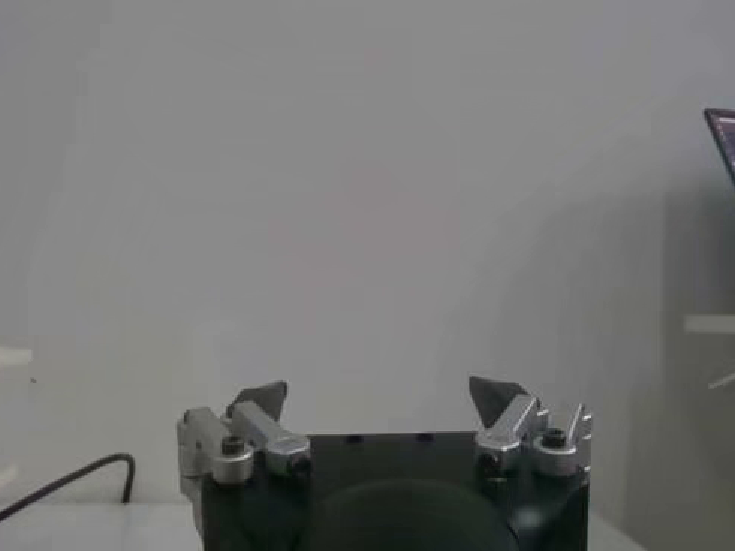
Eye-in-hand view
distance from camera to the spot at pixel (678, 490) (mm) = 585
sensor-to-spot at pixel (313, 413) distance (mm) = 548
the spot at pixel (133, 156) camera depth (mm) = 549
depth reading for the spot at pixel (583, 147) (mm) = 593
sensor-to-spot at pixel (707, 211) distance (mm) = 605
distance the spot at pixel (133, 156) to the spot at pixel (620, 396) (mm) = 628
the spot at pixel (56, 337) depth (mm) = 530
